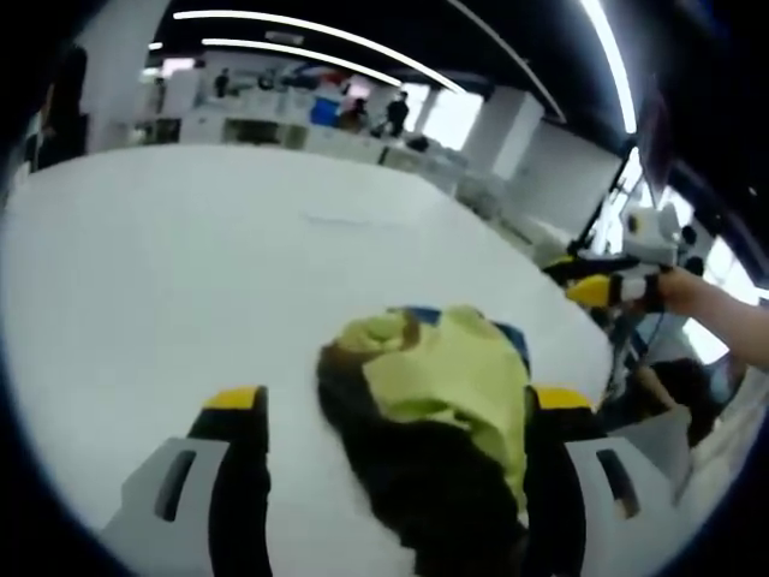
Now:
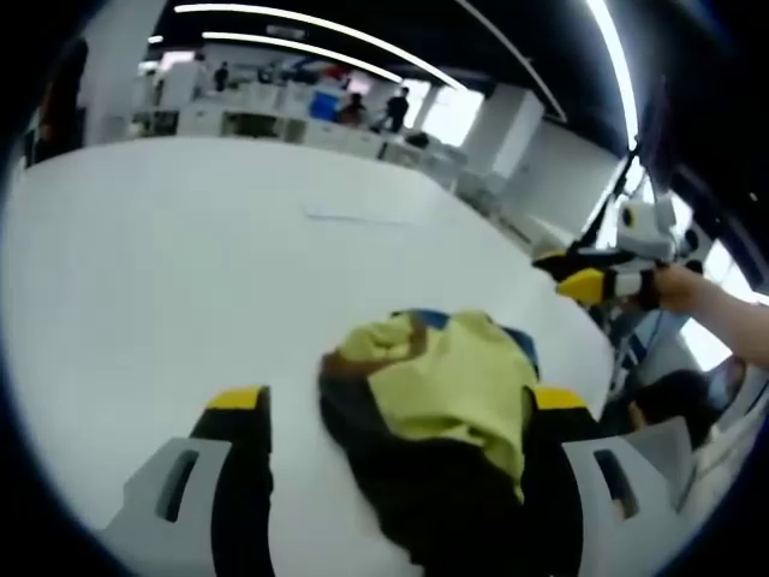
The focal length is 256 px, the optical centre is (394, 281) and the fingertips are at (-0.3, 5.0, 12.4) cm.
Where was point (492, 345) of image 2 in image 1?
[482, 339]
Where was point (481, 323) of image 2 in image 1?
[472, 318]
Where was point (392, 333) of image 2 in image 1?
[386, 327]
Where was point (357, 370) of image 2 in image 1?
[352, 360]
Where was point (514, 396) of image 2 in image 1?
[507, 388]
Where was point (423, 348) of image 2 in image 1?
[416, 340]
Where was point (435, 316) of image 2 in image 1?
[428, 313]
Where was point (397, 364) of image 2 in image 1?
[389, 354]
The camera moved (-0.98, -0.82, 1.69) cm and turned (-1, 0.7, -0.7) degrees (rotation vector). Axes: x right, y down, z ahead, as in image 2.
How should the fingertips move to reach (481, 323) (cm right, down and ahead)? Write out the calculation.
In image 1: (472, 318)
Lens distortion: too large to triangulate
Estimated depth ≈ 28.4 cm
Right of the camera ≈ 10.2 cm
Down from the camera ≈ 4.9 cm
From the fingertips = (right, down, depth) − fingertips = (10.2, 4.9, 28.4) − (-0.3, 5.0, 12.4) = (10.5, -0.1, 16.0) cm
Would the fingertips close on that exact spot? no
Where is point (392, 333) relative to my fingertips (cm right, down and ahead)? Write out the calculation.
In image 1: (386, 327)
Lens distortion: small
With the camera's turn undone = (386, 327) rotated by (1, -0.7, 0.7) degrees = (382, 322)
Shift in y = 322 − 333 = -11 px
Pixels from centre = 322 − 281 = 41 px
Depth = (focal length × move down − pixels from centre × move ahead) / shift = (256 × (-0.82) − 41 × 1.69) / (-11) = (-209.92 − 69.29) / (-11) = -279.21 / (-11) = 25.4 cm
Right of the camera = (x − centre x) × depth / focal length = (392 − 394) × 25.4 / 256 = -0.2 cm
Down from the camera = (y − centre y) × depth / focal length = (333 − 281) × 25.4 / 256 = 5.2 cm
From the fingertips = (right, down, depth) − fingertips = (-0.2, 5.2, 25.4) − (-0.3, 5.0, 12.4) = (0.1, 0.2, 13.0) cm
Would the fingertips close on that exact spot? no
